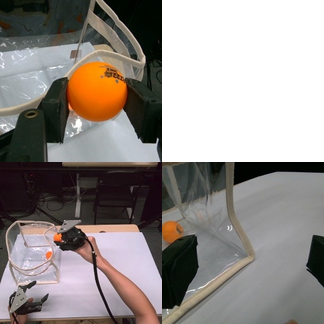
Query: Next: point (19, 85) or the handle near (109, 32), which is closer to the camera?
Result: handle near (109, 32)
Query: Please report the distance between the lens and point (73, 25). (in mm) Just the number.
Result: 340
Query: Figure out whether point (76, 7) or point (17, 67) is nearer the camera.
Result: point (76, 7)
